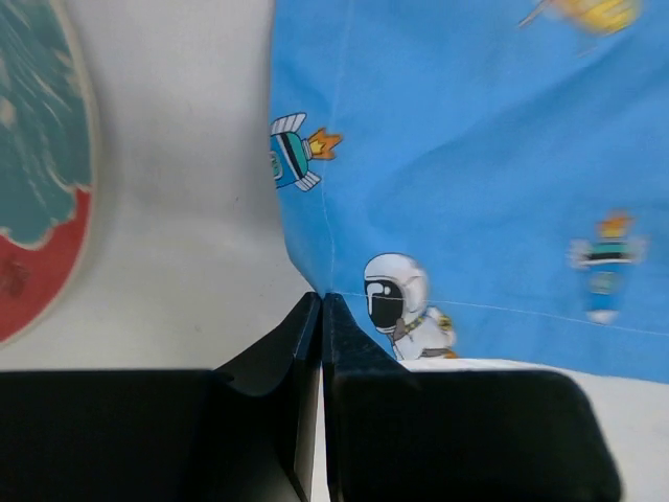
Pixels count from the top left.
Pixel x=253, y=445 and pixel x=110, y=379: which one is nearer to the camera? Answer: pixel x=110, y=379
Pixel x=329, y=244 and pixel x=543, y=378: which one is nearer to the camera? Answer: pixel x=543, y=378
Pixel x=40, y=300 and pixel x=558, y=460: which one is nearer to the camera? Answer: pixel x=558, y=460
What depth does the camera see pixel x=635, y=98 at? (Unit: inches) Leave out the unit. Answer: 6.3
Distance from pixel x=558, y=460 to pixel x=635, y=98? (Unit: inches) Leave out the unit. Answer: 7.2
